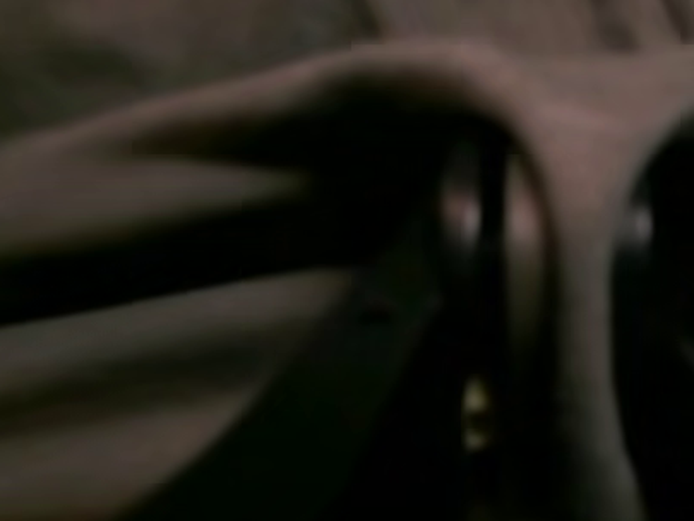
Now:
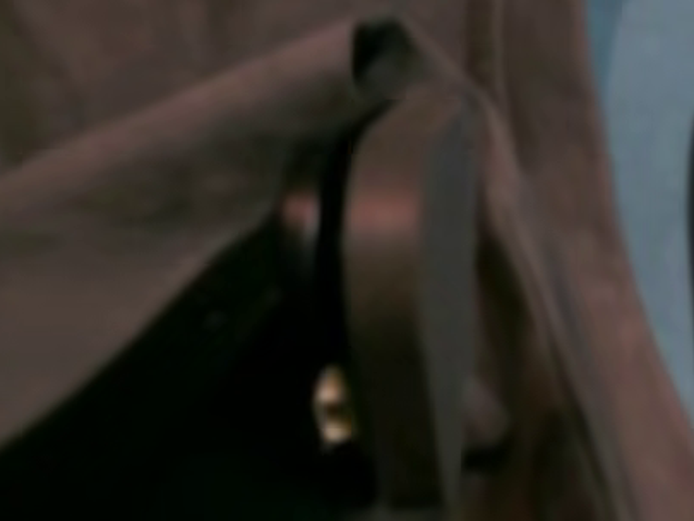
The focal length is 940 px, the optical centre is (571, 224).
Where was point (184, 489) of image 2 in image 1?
on the gripper
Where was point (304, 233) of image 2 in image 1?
on the gripper
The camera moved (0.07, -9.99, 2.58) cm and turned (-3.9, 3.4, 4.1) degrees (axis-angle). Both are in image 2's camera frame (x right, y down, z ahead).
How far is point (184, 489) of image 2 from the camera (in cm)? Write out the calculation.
In image 1: it moves with the camera, so can't triangulate
Depth by eye ≈ 6.8 cm
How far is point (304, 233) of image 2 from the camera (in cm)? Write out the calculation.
In image 1: it moves with the camera, so can't triangulate
Depth by eye ≈ 8.4 cm
